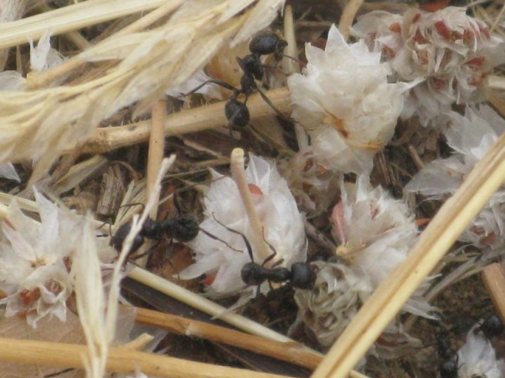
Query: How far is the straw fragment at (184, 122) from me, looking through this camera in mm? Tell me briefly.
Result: About 104 millimetres from the camera.
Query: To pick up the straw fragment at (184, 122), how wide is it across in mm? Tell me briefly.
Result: Close to 2 millimetres.
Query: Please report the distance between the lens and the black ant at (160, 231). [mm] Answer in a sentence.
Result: The black ant at (160, 231) sits about 100 millimetres away.
